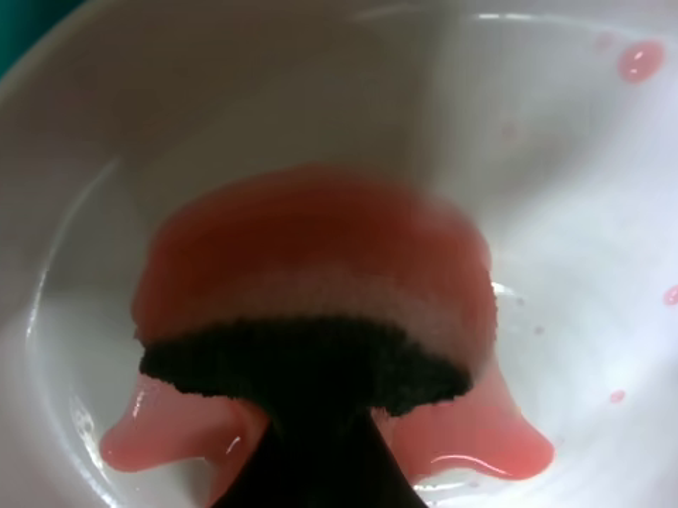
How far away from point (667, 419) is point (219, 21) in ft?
0.385

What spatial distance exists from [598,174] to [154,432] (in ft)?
0.331

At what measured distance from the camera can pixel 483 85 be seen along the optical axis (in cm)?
6.8

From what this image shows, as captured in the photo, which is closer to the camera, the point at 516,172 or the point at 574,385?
the point at 516,172

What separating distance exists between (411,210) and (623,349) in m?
0.054

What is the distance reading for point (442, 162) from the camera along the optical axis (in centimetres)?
7.4

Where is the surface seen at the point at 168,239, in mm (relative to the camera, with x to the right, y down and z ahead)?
(-30, -3, 78)

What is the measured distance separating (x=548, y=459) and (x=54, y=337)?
4.27 inches

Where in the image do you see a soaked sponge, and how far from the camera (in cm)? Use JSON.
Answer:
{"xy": [318, 288], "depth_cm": 7.7}

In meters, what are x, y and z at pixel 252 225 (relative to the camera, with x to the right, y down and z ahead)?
(-0.015, -0.005, 0.076)

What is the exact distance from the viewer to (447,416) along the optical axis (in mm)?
98

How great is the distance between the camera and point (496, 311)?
88 millimetres

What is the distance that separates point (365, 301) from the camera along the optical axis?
0.079m

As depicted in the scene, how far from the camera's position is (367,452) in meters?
0.068

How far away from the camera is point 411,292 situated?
0.081m

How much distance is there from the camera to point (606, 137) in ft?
0.241
